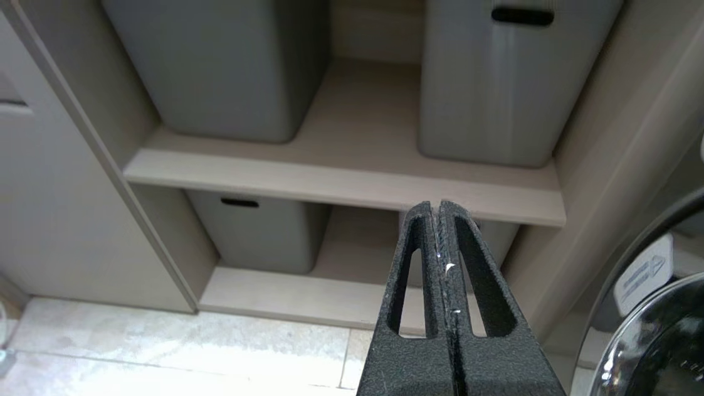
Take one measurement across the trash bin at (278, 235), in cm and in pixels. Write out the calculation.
Actual size ≈ 25.4 cm
Opposite edges: (205, 227), (321, 240)
Size in the image = √((321 - 205)² + (240 - 227)²) = 117 px
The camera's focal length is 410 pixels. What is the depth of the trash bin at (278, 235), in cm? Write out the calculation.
Depth = focal length · actual size / size in the image = 410 · 25.4 / 117 = 89.0 cm
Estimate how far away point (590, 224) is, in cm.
57.0
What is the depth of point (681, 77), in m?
0.397
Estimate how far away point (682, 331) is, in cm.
39.2
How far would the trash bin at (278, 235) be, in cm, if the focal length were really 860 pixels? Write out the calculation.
Depth = focal length · actual size / size in the image = 860 · 25.4 / 117 = 186.7 cm
